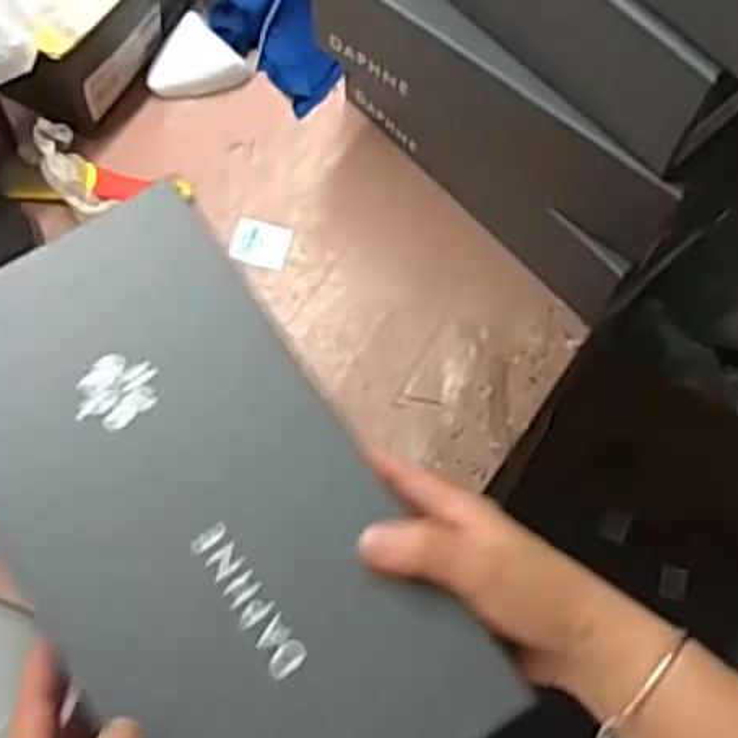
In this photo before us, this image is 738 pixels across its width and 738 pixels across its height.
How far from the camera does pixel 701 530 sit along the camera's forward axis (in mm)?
1361

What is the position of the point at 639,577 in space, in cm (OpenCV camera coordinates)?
(38.8, 30.2, 139.9)

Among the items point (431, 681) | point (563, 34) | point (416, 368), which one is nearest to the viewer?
point (431, 681)

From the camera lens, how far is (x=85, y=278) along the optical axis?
1.474 ft

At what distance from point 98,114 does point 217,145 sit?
0.100 m

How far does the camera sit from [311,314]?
76.7 cm

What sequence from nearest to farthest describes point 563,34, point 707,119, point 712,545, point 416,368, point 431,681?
point 431,681 < point 707,119 < point 563,34 < point 416,368 < point 712,545

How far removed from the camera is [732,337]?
113.4cm

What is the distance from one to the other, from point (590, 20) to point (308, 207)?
0.264 metres

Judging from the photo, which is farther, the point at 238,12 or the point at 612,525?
the point at 612,525

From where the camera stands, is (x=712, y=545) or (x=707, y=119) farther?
(x=712, y=545)

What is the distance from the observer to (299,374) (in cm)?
44.8

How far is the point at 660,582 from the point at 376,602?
1.064 m

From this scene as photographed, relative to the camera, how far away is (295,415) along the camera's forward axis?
0.442 m

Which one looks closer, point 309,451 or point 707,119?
point 309,451

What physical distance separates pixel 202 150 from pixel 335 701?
0.550m

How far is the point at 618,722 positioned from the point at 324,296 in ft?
1.446

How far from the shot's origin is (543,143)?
75.1cm

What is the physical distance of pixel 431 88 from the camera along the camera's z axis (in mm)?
789

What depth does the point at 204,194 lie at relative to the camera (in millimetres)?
817

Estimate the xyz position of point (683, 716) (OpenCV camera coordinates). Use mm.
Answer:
(129, 143, 395)

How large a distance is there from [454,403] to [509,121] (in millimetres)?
220

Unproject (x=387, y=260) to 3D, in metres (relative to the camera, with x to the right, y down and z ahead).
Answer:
(0.014, -0.085, 0.791)
